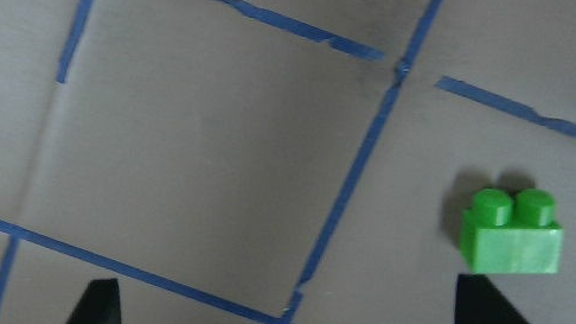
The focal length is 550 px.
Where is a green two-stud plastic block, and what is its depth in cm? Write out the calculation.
Location: (509, 236)
Opposite edges: (511, 196), (511, 272)
Apparent span = 272 - 196 = 76 px
Real span ≈ 5.6 cm
Depth = focal length × real span / apparent span = 550 × 5.6 / 76 = 40.5 cm
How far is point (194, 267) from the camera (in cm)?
45.5
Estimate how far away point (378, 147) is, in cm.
42.0
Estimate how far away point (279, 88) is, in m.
0.412
